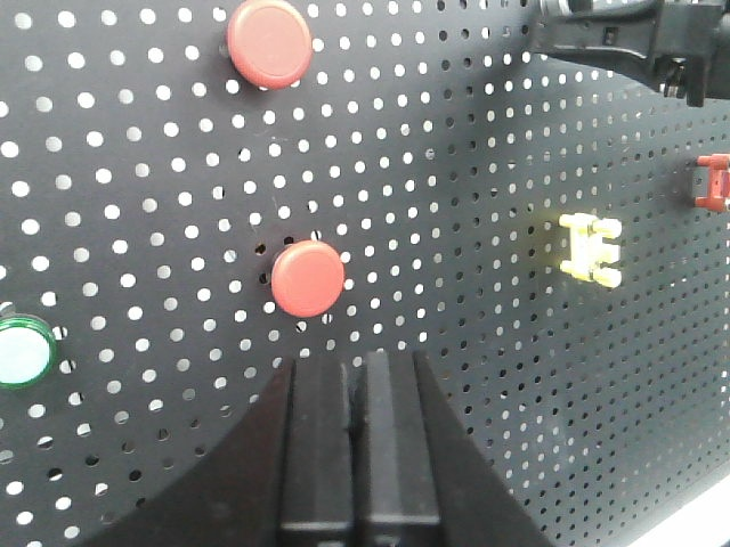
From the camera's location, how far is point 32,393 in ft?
0.807

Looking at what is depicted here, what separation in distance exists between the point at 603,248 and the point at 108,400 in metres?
0.294

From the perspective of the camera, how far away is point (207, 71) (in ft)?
0.847

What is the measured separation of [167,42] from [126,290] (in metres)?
0.112

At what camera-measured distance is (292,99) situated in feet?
0.916

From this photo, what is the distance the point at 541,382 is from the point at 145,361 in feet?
0.907

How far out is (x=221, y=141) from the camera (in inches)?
10.47

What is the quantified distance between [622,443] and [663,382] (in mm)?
65

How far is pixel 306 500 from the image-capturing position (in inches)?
2.91

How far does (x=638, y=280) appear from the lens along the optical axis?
1.452 feet

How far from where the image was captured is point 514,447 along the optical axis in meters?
0.407

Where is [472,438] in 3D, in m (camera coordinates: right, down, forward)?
(0.081, 0.127, 0.383)

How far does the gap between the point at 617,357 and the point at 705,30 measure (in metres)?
0.271

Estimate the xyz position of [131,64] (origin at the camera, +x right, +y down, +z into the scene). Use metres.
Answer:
(-0.095, -0.080, 0.243)

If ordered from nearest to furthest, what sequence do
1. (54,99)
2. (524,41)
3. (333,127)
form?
(54,99) < (333,127) < (524,41)

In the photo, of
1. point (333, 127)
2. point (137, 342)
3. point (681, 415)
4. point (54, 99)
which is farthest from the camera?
point (681, 415)

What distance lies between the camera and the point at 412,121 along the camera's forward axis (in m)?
0.315

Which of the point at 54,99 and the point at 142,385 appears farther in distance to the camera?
the point at 142,385

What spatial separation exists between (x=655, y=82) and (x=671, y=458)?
0.379 m

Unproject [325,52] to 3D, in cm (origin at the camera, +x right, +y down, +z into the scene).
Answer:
(-1.4, -9.9, 28.3)

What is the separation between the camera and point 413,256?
33.1cm

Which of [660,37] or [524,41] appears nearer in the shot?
[660,37]

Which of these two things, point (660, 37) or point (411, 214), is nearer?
point (660, 37)
